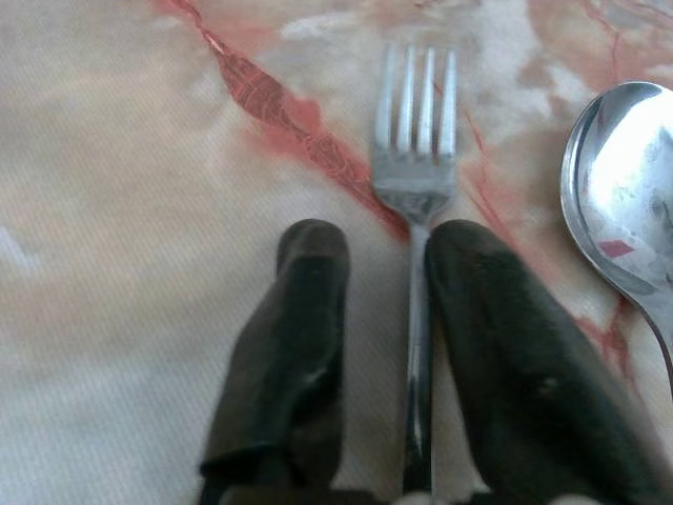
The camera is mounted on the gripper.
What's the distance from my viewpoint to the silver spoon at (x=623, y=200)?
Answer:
11.3 cm
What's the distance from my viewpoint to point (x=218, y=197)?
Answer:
11.3 cm
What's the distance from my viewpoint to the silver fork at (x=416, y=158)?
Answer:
12.0 cm
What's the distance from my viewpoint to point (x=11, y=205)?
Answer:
10.9 cm
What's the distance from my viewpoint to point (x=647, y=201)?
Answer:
11.3 cm
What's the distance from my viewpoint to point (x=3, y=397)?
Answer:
8.7 cm
